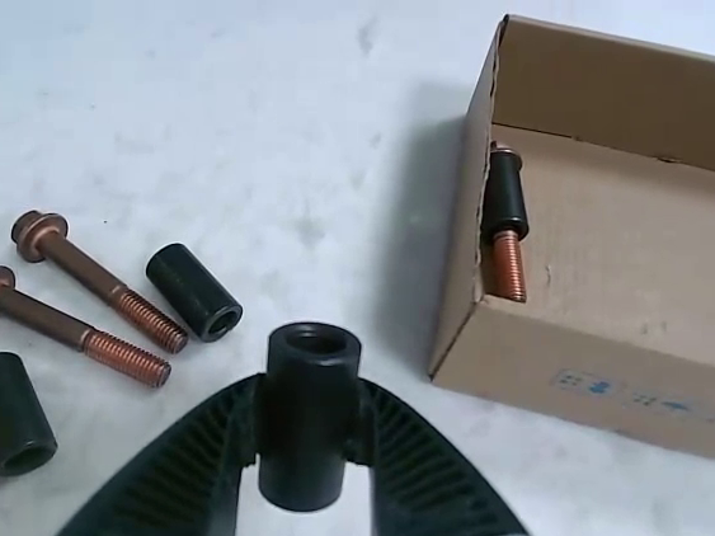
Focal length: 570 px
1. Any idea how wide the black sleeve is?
0.024 m
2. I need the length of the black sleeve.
0.040 m
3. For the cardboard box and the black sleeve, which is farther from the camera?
the cardboard box
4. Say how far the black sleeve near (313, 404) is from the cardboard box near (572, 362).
0.074 m
